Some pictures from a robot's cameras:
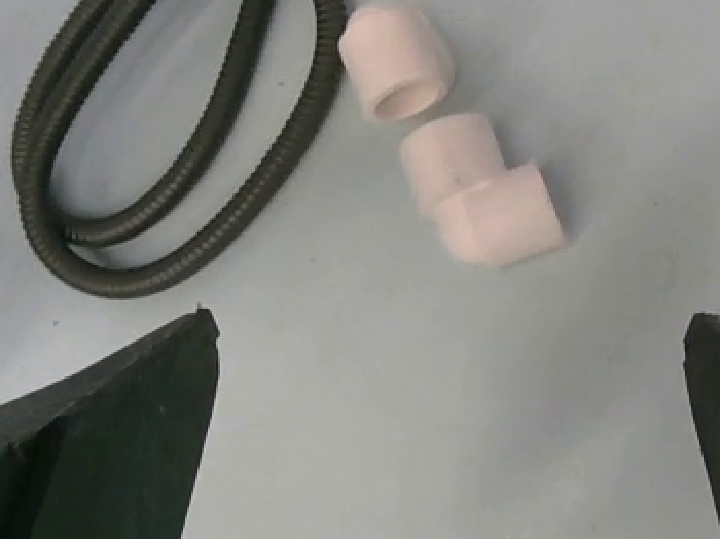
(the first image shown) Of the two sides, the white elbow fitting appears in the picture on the right.
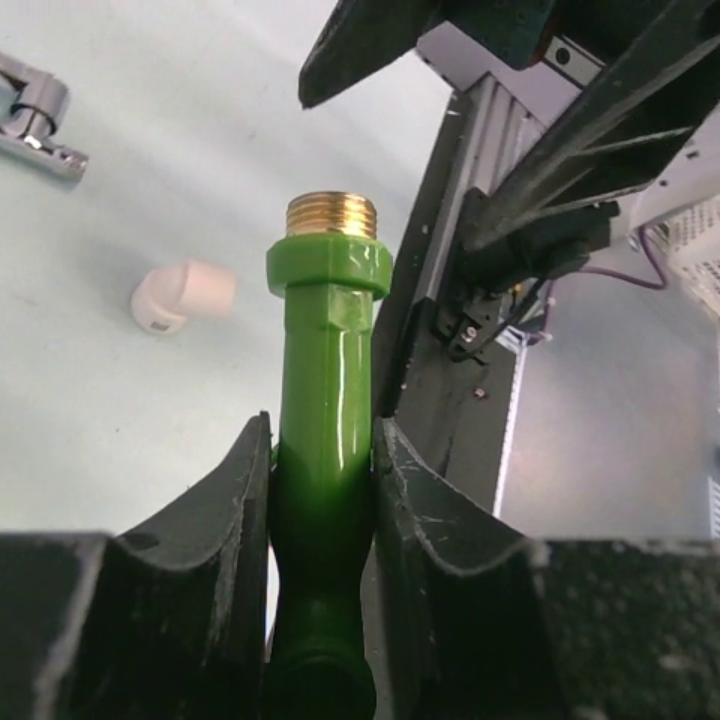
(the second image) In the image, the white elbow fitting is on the left.
